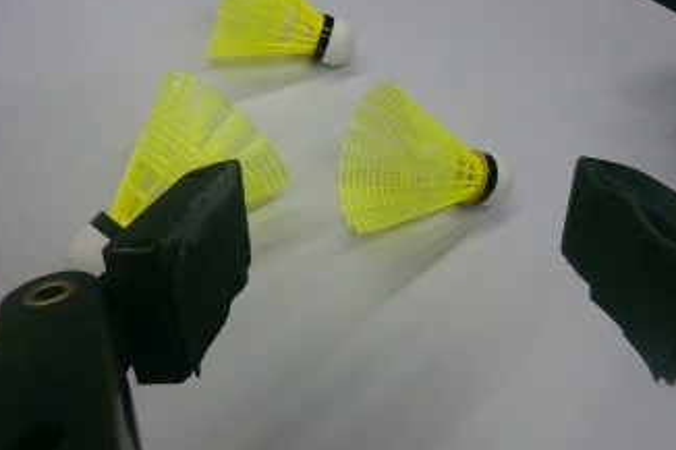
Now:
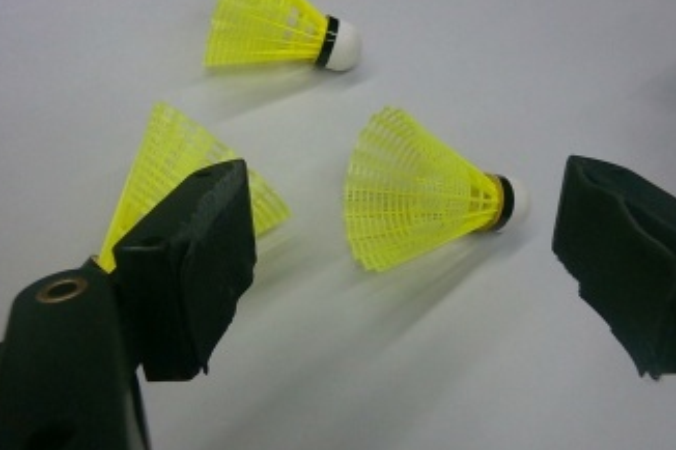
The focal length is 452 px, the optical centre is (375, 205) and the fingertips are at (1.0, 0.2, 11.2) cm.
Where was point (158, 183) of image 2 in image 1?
[168, 140]
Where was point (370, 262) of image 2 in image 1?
[363, 227]
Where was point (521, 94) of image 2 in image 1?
[506, 90]
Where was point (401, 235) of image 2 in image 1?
[392, 204]
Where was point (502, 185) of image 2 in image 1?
[487, 160]
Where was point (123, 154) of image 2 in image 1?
[130, 132]
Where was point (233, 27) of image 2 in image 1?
[237, 18]
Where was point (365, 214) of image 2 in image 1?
[359, 188]
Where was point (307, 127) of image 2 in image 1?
[304, 114]
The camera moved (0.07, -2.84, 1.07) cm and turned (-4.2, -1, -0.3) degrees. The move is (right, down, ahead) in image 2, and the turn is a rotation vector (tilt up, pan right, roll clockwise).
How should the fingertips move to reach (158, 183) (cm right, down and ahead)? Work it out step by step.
Match in image 1: (168, 140)
Lens distortion: small
With the camera's turn undone = (168, 140) rotated by (4.2, 1, 0.3) degrees = (175, 105)
Disparity in y = 105 - 183 = -78 px
Pixels from centre = 105 - 205 = -100 px
Depth = (focal length * move down - pixels from centre * move ahead) / disparity = (452 * (-2.84) - (-100) * 1.07) / (-78) = (-1283.68 - (-107)) / (-78) = -1176.68 / (-78) = 15.1 cm
Right of the camera = (x - centre x) * depth / focal length = (158 - 375) * 15.1 / 452 = -7.2 cm
Down from the camera = (y - centre y) * depth / focal length = (183 - 205) * 15.1 / 452 = -0.7 cm
Offset = (right, down, depth) - fingertips = (-7.2, -0.7, 15.1) - (1.0, 0.2, 11.2) = (-8.2, -0.9, 3.9) cm
Between the fingers? no
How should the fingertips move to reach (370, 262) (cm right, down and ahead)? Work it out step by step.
Match in image 1: (363, 227)
Lens distortion: small
With the camera's turn undone = (363, 227) rotated by (4.2, 1, 0.3) degrees = (371, 194)
Disparity in y = 194 - 262 = -68 px
Pixels from centre = 194 - 205 = -11 px
Depth = (focal length * move down - pixels from centre * move ahead) / disparity = (452 * (-2.84) - (-11) * 1.07) / (-68) = (-1283.68 - (-11.77)) / (-68) = -1271.91 / (-68) = 18.7 cm
Right of the camera = (x - centre x) * depth / focal length = (370 - 375) * 18.7 / 452 = -0.2 cm
Down from the camera = (y - centre y) * depth / focal length = (262 - 205) * 18.7 / 452 = 2.4 cm
Offset = (right, down, depth) - fingertips = (-0.2, 2.4, 18.7) - (1.0, 0.2, 11.2) = (-1.2, 2.2, 7.5) cm
Between the fingers? no
